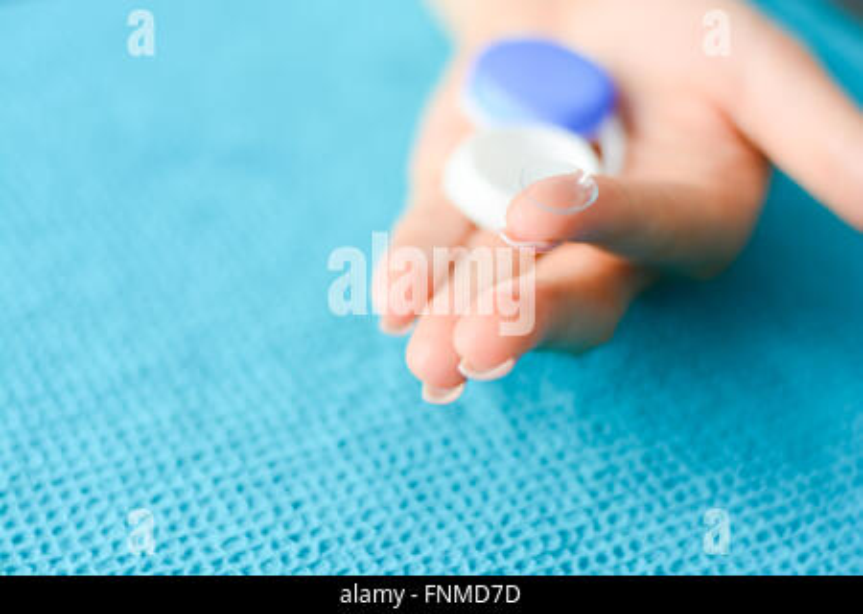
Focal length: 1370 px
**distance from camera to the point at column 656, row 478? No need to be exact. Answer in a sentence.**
The depth at the point at column 656, row 478 is 247 mm.

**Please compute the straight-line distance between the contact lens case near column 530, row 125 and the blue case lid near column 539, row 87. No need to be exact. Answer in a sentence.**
A straight line from the contact lens case near column 530, row 125 to the blue case lid near column 539, row 87 would be 11 mm long.

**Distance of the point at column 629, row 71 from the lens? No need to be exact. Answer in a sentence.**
The photo places the point at column 629, row 71 at a depth of 302 mm.

